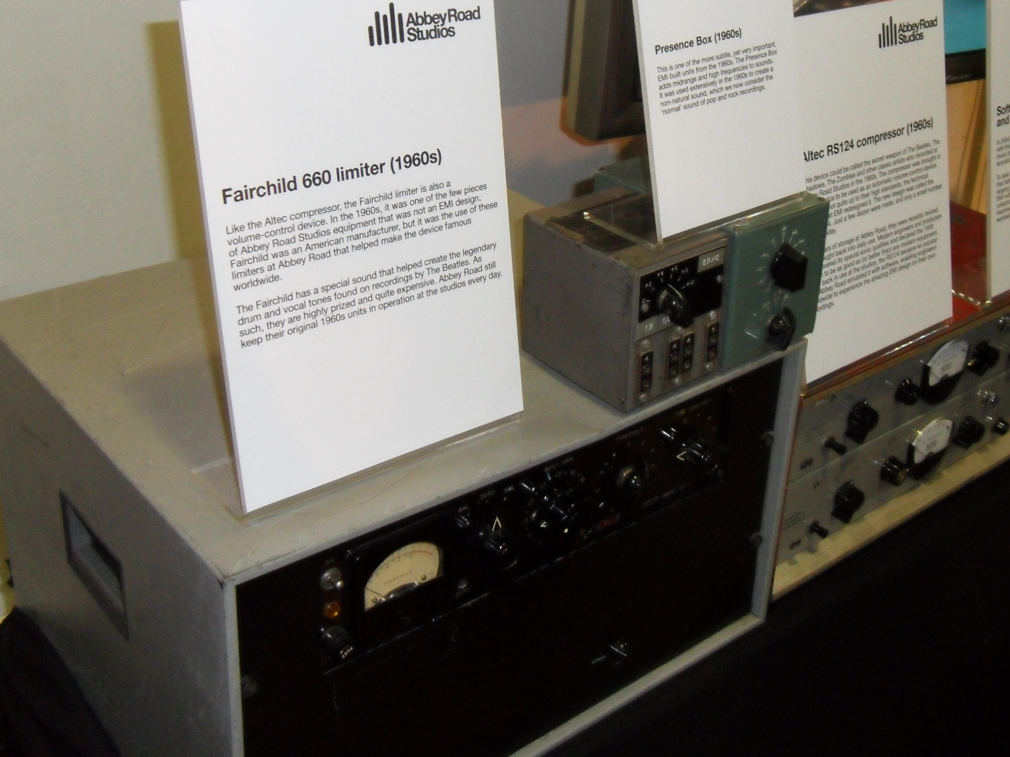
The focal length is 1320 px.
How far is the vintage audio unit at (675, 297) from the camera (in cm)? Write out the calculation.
Opposite edges: (521, 293), (819, 293)
True size ≈ 22.8 cm
Size in pixels = 819 - 521 = 298 px
Depth = focal length * true size / size in pixels = 1320 * 22.8 / 298 = 101.0 cm
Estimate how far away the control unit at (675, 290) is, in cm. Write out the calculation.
Opposite edges: (522, 293), (819, 293)
True size ≈ 22.7 cm
Size in pixels = 819 - 522 = 297 px
Depth = focal length * true size / size in pixels = 1320 * 22.7 / 297 = 100.9 cm
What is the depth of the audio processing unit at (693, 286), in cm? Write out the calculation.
Opposite edges: (521, 295), (819, 295)
True size ≈ 22.8 cm
Size in pixels = 819 - 521 = 298 px
Depth = focal length * true size / size in pixels = 1320 * 22.8 / 298 = 101.0 cm
